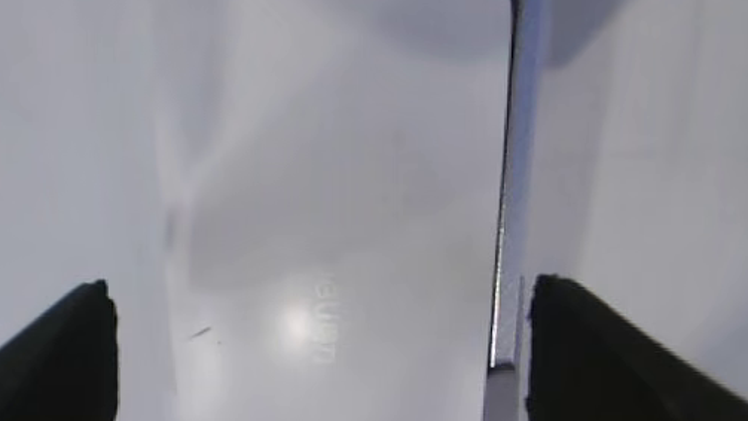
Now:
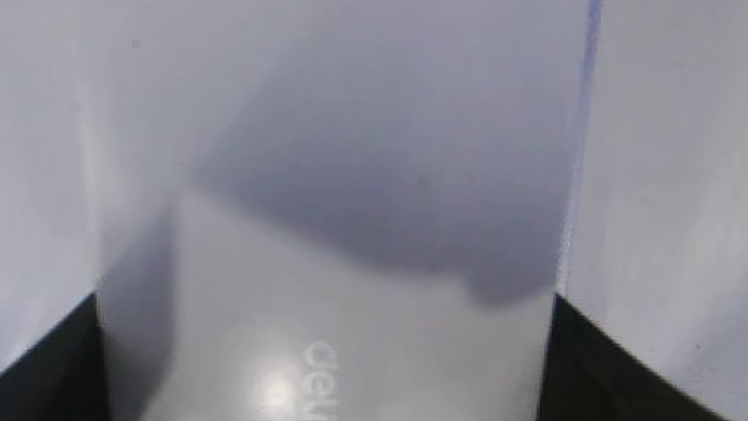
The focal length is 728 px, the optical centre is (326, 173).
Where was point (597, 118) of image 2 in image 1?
[553, 98]
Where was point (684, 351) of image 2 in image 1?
hidden
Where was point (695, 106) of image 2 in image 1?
[650, 87]
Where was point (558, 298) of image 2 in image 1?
on the gripper
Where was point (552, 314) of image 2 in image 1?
on the gripper
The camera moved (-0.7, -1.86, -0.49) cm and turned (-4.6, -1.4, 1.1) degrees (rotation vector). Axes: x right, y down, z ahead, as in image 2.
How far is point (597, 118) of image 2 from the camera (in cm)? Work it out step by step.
Match in image 1: (553, 98)
Lens distortion: small
Corrected for the turn = (553, 98) rotated by (4.6, 1.4, -1.1) degrees = (573, 33)
Disparity in y = 33 − 118 = -85 px
Pixels from centre = 33 − 173 = -140 px
Depth = (focal length × move down − pixels from centre × move ahead) ÷ disparity = (728 × (-1.86) − (-140) × (-0.49)) ÷ (-85) = (-1354.08 − 68.6) ÷ (-85) = -1422.68 ÷ (-85) = 16.7 cm
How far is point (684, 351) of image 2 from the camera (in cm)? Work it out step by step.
Match in image 1: hidden, so can't triangulate
Depth ≈ 19.7 cm
